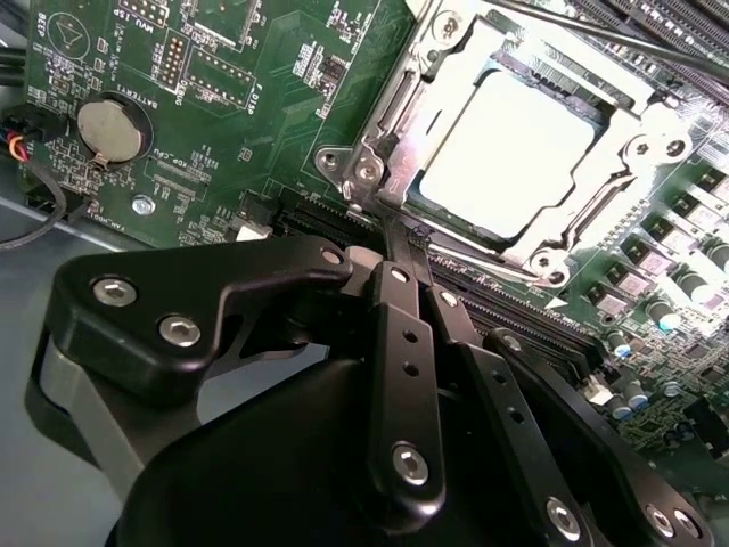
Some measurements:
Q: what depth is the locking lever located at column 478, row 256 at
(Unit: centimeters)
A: 16.4 cm.
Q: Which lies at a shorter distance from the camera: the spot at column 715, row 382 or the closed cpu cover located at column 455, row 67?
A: The closed cpu cover located at column 455, row 67.
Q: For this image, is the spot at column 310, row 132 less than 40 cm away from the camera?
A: Yes.
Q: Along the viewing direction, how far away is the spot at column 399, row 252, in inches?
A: 5.3 in.
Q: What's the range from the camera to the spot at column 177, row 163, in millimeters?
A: 152 mm.
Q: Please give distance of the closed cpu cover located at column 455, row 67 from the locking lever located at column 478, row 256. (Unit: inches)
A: 2.6 in.
